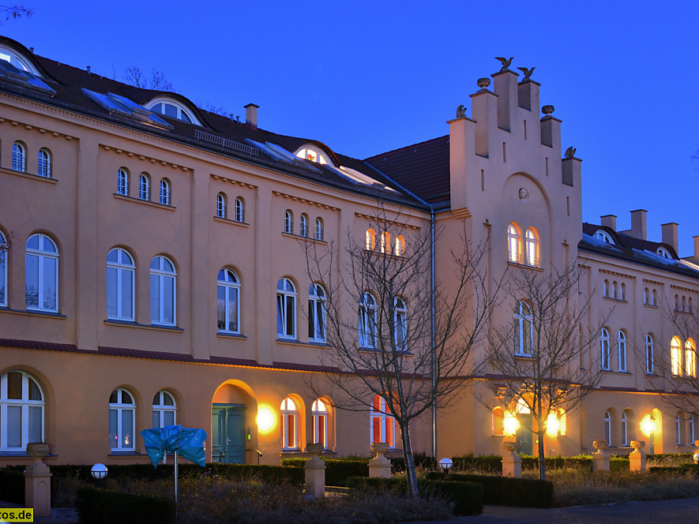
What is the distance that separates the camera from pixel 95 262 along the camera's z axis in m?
24.8

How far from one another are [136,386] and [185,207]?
5916 millimetres

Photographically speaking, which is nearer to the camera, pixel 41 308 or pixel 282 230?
pixel 41 308

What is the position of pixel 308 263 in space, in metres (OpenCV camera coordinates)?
(-1.43, 0.04, 30.44)

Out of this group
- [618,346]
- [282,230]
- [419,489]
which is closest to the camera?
[419,489]

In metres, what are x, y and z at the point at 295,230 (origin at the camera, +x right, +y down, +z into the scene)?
(-1.94, -1.14, 31.06)

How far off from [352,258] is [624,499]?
11.6 metres

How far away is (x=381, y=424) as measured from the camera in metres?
33.5

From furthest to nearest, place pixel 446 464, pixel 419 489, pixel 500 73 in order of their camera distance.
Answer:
pixel 500 73 → pixel 446 464 → pixel 419 489

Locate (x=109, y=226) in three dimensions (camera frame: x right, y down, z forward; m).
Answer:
(-6.99, -1.02, 25.37)

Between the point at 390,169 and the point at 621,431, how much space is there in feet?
58.5

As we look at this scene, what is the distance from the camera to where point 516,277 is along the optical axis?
1429 inches

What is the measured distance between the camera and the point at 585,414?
4179 cm

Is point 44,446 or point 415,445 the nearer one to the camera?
point 44,446

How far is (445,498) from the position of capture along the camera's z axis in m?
20.9

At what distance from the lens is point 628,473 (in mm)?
29473

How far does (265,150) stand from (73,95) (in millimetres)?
7943

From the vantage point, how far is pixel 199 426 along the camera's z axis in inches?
1049

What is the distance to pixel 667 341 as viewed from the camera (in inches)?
1909

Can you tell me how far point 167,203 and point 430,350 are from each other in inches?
381

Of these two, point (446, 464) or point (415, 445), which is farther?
point (415, 445)

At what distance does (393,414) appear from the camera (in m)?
20.7

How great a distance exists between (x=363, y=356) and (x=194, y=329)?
7323mm
